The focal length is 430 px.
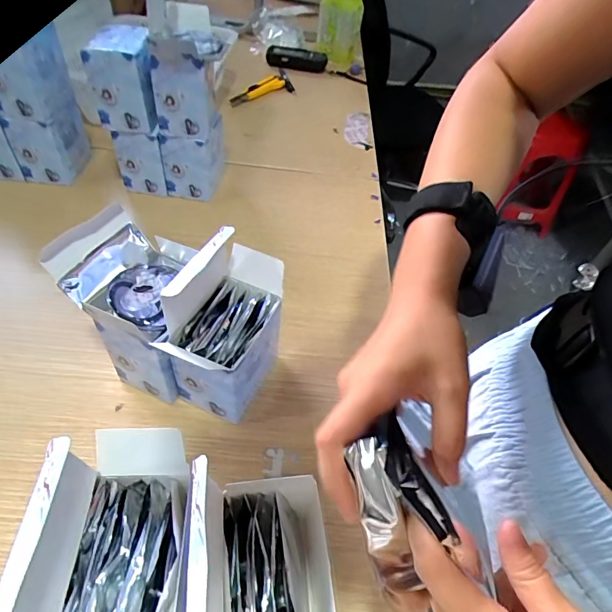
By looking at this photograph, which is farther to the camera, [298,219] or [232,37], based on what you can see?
[232,37]

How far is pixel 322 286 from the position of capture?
57.2cm

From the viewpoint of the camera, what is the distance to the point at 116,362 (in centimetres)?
42.2

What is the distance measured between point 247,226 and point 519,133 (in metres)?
0.403

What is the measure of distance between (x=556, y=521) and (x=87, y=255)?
1.335 feet

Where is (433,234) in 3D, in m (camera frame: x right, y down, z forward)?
(0.081, -0.046, 0.271)

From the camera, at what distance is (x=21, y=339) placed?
0.476 m

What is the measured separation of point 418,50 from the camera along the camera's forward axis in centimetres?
185.4

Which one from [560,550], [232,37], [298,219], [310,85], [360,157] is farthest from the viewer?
[310,85]

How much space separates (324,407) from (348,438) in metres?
0.246

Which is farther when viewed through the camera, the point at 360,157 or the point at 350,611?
the point at 360,157

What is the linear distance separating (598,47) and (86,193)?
2.342ft

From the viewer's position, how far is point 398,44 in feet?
5.959

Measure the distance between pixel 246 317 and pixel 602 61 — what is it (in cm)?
32.4

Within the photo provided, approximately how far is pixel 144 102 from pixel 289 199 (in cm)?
24.8

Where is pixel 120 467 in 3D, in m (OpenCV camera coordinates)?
(-0.127, 0.111, 0.292)

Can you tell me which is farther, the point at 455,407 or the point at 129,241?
the point at 129,241

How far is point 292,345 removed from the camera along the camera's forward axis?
50.1 centimetres

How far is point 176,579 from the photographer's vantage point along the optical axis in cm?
26.5

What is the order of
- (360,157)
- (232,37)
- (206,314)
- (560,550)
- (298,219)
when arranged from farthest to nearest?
(232,37) → (360,157) → (298,219) → (206,314) → (560,550)

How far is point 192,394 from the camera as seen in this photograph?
1.379 ft

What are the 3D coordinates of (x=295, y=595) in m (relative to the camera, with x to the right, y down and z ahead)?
(-0.008, 0.208, 0.307)

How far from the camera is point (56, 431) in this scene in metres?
0.409
